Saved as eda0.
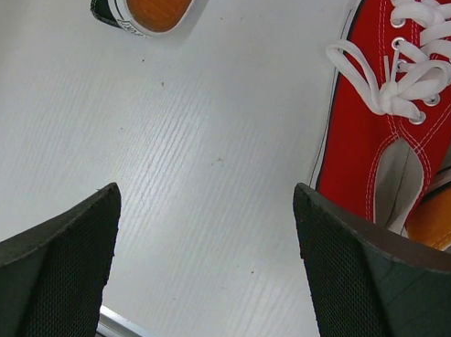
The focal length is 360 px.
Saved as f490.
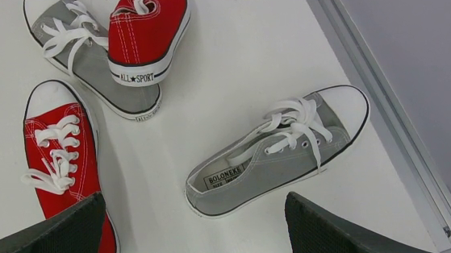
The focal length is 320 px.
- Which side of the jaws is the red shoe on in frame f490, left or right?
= left
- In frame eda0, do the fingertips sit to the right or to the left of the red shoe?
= left
